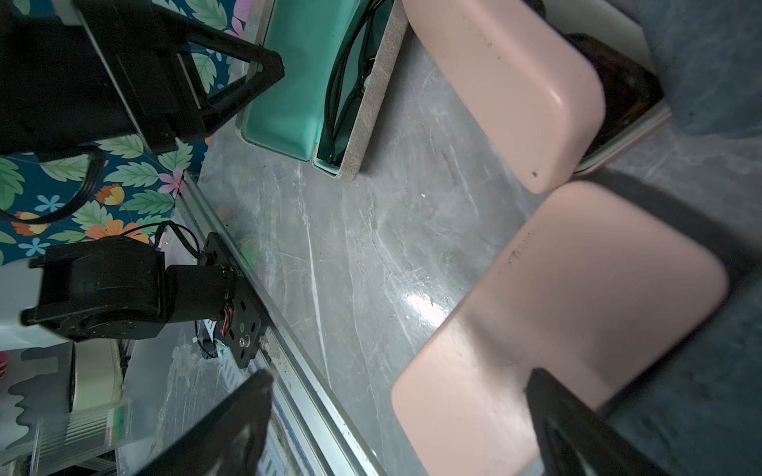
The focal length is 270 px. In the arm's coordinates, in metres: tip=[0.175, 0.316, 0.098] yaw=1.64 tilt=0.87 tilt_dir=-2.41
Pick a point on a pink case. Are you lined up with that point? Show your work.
Pink case: at (599, 286)
Where the gripper would land, going straight down: (457, 352)
Offset right in the picture ≈ 0.063 m
Offset up in the picture ≈ 0.034 m
Picture right, in the arm's axes = (cos(yaw), sin(yaw)) = (cos(1.64), sin(1.64)) = (-0.069, 0.998)
Picture up, in the arm's axes = (-sin(yaw), cos(yaw)) = (-0.998, -0.069)
Move = offset right · picture right + offset up · picture up = 0.063 · (-0.069, 0.998) + 0.034 · (-0.998, -0.069) = (-0.038, 0.061) m
Target = tip + move = (0.175, 0.316) + (-0.038, 0.061) = (0.137, 0.377) m
Length of the move = √((-0.038)² + 0.061²) = 0.072 m
Lined up (within 0.02 m)? 0.072 ≥ 0.02, so no
